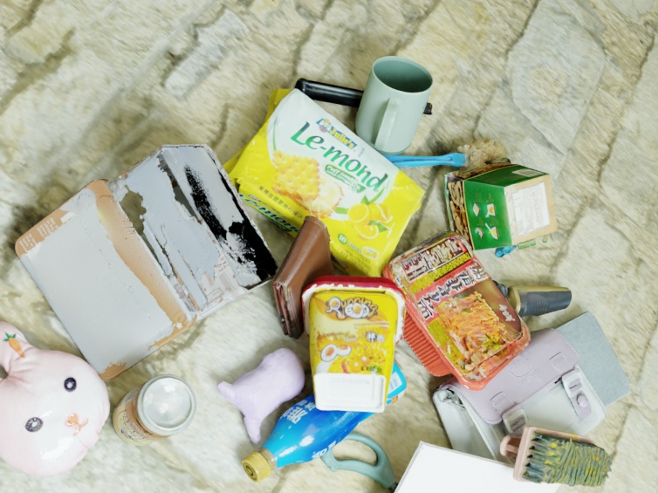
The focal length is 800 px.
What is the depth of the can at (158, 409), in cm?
79.9
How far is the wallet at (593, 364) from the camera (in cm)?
113.0
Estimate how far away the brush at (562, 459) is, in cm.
93.2
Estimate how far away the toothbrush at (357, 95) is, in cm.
109.1
